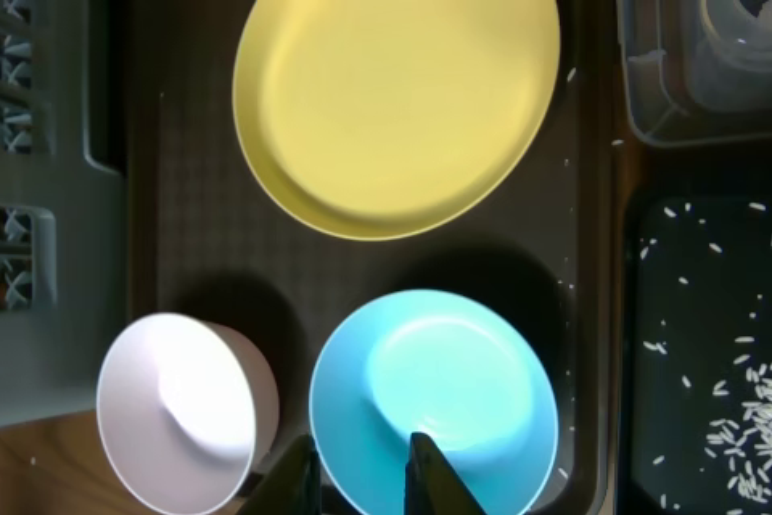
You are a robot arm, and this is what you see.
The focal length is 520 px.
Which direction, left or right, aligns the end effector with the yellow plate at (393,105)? Right, no doubt.
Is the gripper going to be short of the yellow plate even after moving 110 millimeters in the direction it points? yep
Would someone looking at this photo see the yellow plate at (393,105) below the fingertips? Nope.
